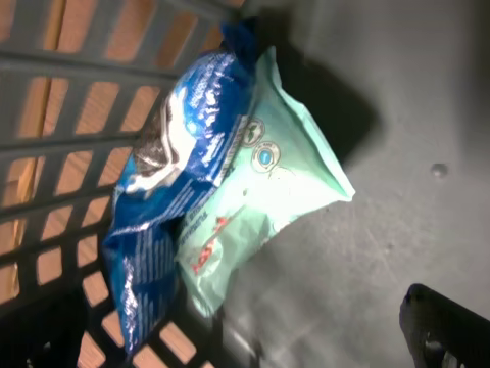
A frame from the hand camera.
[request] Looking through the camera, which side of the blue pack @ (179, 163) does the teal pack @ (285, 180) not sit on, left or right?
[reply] left
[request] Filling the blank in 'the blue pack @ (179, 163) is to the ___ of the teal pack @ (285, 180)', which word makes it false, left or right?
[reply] right
